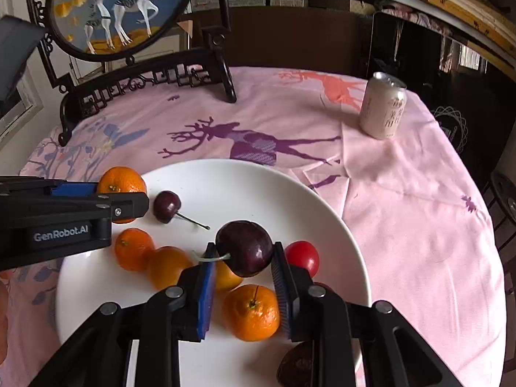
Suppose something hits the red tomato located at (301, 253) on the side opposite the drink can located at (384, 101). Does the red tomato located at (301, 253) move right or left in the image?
Right.

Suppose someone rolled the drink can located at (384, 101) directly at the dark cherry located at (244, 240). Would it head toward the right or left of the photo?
Left.

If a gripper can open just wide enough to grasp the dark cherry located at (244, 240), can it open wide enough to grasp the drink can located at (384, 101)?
No.

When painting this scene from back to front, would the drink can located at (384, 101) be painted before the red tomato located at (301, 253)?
Yes.

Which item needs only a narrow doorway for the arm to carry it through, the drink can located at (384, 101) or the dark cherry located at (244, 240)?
The dark cherry.

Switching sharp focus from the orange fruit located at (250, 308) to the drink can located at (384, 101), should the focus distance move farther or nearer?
Farther.

